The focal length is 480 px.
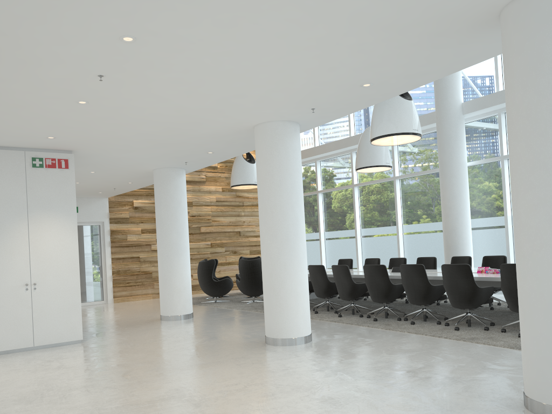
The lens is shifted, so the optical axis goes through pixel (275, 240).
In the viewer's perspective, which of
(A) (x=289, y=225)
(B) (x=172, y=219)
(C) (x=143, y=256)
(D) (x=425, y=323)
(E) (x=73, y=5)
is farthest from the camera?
(C) (x=143, y=256)

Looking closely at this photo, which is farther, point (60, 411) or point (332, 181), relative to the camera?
point (332, 181)

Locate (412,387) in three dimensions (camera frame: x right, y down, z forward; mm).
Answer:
(1249, 1351, 4388)

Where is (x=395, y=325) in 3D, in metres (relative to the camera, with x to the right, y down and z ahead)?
(1.90, 1.36, 7.57)

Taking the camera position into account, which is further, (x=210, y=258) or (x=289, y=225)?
(x=210, y=258)

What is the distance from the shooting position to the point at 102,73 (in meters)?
4.56

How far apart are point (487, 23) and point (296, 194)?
329cm

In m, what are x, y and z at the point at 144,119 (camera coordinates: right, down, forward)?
(-1.70, -1.56, 6.20)

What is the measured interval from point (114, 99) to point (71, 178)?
2813 mm

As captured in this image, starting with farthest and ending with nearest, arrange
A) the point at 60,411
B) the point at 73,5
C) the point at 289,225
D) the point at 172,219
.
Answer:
the point at 172,219 → the point at 289,225 → the point at 60,411 → the point at 73,5

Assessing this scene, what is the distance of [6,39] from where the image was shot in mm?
3750

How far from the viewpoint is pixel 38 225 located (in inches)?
291

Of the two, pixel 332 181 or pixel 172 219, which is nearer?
pixel 172 219

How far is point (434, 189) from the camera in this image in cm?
1285

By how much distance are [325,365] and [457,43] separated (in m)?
3.52

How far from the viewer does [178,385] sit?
4.87m

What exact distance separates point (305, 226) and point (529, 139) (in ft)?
43.9

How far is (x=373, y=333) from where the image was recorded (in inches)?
280

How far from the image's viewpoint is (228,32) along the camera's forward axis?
12.6 ft

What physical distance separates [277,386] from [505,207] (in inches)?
340

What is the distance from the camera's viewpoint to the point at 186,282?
978 centimetres

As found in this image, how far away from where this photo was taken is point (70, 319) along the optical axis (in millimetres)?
7579

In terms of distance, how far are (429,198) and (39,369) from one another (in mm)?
10365
